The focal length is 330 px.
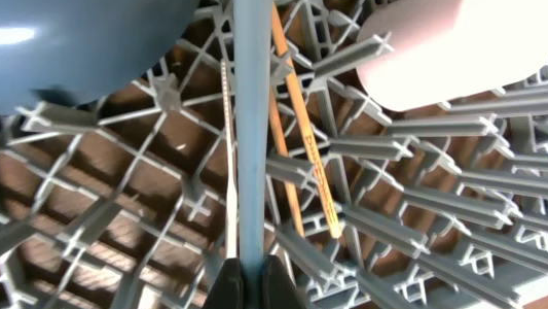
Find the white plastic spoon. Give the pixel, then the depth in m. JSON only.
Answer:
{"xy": [248, 102], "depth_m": 0.079}

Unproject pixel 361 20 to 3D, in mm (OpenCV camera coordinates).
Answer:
(63, -97, 248)

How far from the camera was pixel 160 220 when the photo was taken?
23.0 cm

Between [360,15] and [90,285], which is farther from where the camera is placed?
[360,15]

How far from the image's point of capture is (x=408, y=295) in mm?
272

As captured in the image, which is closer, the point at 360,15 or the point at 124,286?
the point at 124,286

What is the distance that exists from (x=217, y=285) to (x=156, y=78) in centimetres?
16.9

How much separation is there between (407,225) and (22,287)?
28.3 cm

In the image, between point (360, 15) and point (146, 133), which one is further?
point (360, 15)

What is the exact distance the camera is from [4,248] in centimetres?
16.1

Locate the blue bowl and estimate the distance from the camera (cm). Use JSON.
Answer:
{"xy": [51, 30], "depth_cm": 12.7}

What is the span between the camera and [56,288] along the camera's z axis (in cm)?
21.2

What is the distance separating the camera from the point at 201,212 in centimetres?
23.5

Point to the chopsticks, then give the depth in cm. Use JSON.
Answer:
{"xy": [306, 133], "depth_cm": 22.2}

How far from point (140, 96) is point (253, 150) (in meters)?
0.16

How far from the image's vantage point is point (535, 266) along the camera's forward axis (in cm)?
23.5

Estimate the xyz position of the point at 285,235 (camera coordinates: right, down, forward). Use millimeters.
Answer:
(7, 54, 221)

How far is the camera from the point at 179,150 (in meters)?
0.23

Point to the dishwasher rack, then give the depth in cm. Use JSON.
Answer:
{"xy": [410, 237], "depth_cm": 18.1}

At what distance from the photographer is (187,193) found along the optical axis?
0.645ft

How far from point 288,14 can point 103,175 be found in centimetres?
16.8
